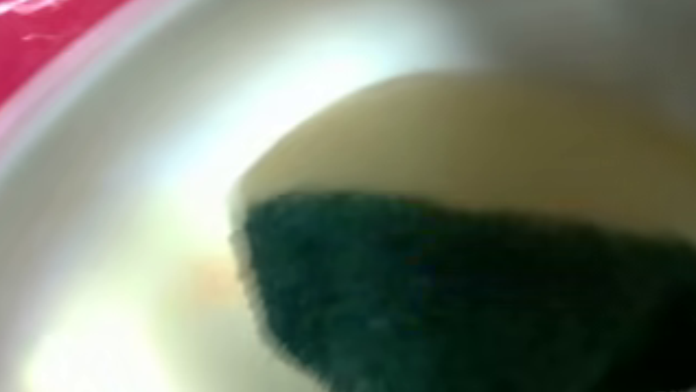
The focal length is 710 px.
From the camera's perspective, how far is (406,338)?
86mm

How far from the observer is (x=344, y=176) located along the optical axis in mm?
89

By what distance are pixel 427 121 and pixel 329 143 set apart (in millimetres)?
12

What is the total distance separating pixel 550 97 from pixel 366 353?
0.038m

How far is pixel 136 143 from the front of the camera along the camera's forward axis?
8.8cm

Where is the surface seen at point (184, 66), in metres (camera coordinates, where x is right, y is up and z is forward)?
(-0.018, 0.014, 0.082)

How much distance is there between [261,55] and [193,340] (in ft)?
0.129

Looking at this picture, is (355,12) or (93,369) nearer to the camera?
(355,12)

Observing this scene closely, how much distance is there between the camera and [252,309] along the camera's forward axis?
0.094 meters

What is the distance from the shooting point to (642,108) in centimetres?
8.6

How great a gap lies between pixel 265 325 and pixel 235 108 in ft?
0.092

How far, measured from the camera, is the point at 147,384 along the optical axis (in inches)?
3.97

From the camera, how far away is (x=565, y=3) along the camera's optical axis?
0.081 metres

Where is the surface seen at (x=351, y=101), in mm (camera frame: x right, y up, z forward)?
(1, 11, 86)

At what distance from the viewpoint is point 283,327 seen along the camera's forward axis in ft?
0.304

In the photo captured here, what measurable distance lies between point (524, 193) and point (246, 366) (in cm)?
4.3

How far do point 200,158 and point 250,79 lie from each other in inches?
0.48

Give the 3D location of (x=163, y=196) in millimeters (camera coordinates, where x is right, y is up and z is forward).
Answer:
(-22, 0, 91)

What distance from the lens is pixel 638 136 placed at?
0.087 m
